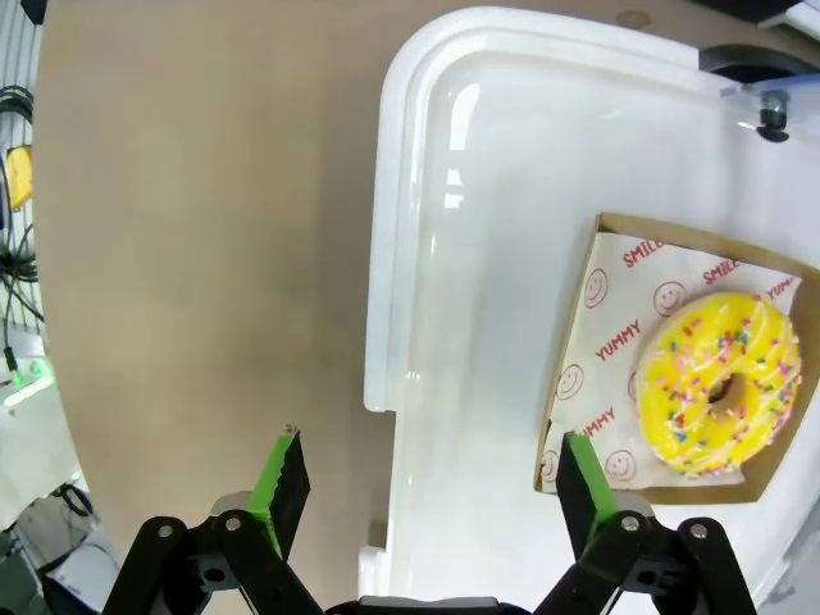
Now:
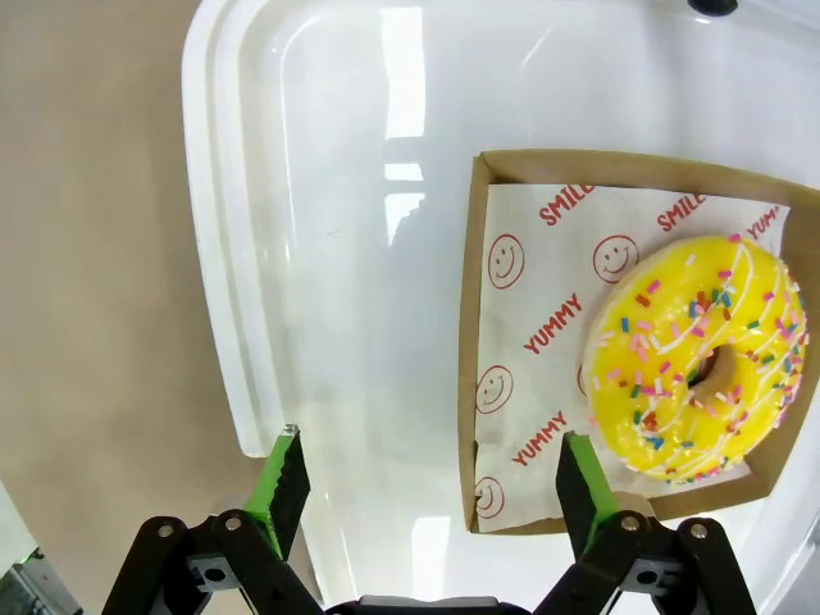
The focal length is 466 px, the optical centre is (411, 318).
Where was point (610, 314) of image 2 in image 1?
[664, 338]
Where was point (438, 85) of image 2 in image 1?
[569, 151]
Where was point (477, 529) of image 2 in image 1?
[540, 489]
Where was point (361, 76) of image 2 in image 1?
[515, 132]
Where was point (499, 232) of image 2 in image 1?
[595, 266]
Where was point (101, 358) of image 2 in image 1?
[229, 313]
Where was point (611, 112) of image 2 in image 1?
[685, 191]
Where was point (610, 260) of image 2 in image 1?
[665, 299]
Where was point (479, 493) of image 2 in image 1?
[544, 462]
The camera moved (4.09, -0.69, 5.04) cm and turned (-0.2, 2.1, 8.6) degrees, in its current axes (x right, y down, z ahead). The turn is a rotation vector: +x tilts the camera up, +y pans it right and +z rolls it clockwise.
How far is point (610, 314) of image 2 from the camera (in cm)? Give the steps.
Same point in image 1: (664, 338)
Lens distortion: too large to triangulate
Estimated depth ≈ 14.2 cm
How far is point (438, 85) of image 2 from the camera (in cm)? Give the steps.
Same point in image 1: (569, 151)
Lens distortion: too large to triangulate
Estimated depth ≈ 13.7 cm
